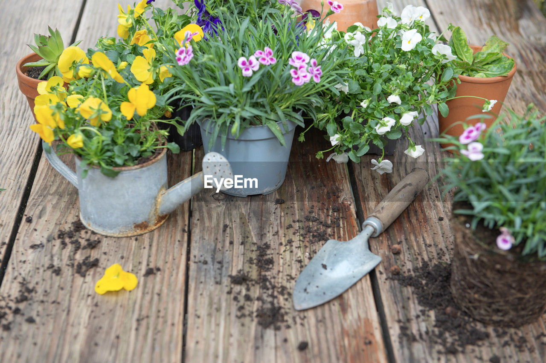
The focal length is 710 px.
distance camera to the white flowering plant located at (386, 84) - 936 mm
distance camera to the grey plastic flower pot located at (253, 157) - 908 mm
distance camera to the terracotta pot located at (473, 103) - 999 mm
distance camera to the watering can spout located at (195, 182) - 862 mm
